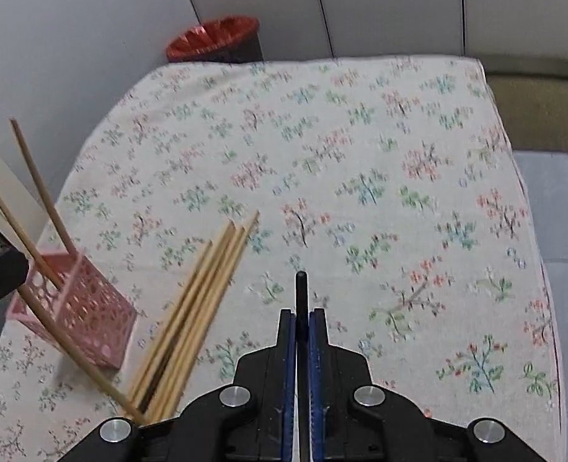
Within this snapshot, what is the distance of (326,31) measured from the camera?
100.8cm

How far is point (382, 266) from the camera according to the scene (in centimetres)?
32.7

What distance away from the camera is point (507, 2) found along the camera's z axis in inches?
30.18

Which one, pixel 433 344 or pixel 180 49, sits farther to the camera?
pixel 180 49

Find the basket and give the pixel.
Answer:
(82,313)

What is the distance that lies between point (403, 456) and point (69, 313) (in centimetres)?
29.5

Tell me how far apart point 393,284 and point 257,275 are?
126 millimetres

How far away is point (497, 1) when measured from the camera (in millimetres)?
778

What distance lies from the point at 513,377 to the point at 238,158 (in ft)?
1.273

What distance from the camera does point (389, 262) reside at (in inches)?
12.87

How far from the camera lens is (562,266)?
0.570 metres

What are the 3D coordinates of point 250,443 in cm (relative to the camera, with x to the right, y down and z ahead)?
(-0.7, 4.3, 6.9)

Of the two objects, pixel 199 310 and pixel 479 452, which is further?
pixel 199 310

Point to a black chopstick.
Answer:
(300, 297)

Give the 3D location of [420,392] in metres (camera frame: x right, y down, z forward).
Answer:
(0.097, 0.117, 0.246)

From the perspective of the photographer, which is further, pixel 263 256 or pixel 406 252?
pixel 263 256

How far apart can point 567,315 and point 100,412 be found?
0.694m

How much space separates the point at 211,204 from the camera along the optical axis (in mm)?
436

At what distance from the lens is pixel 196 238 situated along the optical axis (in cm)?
40.9
